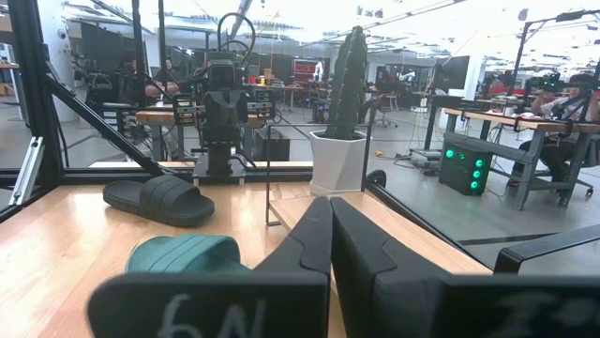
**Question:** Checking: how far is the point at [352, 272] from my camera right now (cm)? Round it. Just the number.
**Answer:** 7

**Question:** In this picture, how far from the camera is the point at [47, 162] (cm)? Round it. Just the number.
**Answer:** 67

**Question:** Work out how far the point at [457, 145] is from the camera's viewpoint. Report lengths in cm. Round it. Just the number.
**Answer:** 353

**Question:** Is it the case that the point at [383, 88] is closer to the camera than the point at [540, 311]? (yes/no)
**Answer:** no

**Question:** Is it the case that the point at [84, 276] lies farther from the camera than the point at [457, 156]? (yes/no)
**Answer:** no

